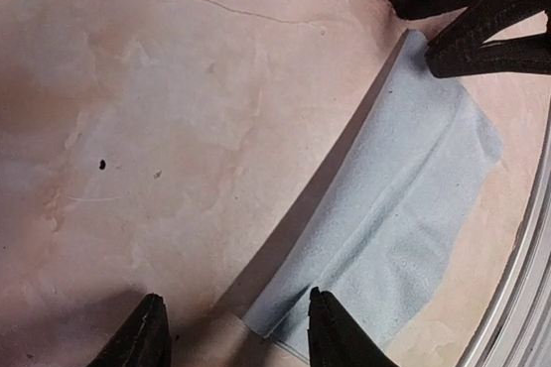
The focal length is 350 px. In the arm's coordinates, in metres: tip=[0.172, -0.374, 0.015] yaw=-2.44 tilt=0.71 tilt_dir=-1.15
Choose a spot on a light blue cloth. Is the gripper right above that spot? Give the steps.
Light blue cloth: pixel (375, 244)
Where the gripper would land: (231, 301)
Error right in the image ~ 0.054 m
Error up in the image ~ 0.014 m
Image right, in the arm's axes = (cos(yaw), sin(yaw)) = (cos(-2.44), sin(-2.44)) = (-0.764, -0.645)
Image up, in the arm's axes = (-sin(yaw), cos(yaw)) = (0.645, -0.764)
Move = error right * image right + error up * image up = 0.054 * (-0.764, -0.645) + 0.014 * (0.645, -0.764) = (-0.032, -0.046) m
Goal = tip + move = (0.172, -0.374) + (-0.032, -0.046) = (0.140, -0.420) m
Length of the move = sqrt((-0.032)**2 + (-0.046)**2) = 0.056 m
Lined up (within 0.02 m)? 0.056 >= 0.02, so no
